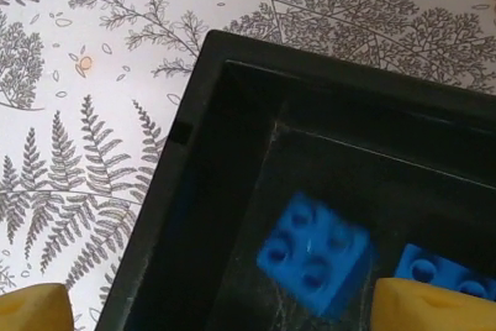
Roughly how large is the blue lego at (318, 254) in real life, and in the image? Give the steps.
Physical span ≈ 3.3 cm
Opposite edges: (295, 295), (340, 218)
Apparent span = √((340 - 295)² + (295 - 218)²) = 89 px
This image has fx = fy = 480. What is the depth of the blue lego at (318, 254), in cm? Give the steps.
Depth = focal length × physical span / apparent span = 480 × 3.3 / 89 = 17.8 cm
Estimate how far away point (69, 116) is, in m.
0.26
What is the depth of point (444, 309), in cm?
7.5
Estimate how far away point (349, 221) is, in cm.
19.8
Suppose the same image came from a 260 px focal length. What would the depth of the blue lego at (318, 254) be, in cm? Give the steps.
Depth = focal length × physical span / apparent span = 260 × 3.3 / 89 = 9.6 cm
